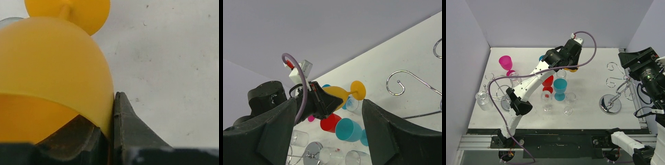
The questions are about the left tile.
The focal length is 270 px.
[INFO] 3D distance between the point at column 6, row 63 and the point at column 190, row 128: 40.3 centimeters
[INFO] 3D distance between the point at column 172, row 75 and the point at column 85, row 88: 35.9 centimeters
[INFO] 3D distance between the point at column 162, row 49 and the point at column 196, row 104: 10.8 centimeters
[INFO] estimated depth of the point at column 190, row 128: 45.3 centimeters
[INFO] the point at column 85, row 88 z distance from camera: 10.3 centimeters
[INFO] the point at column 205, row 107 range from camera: 45.3 centimeters
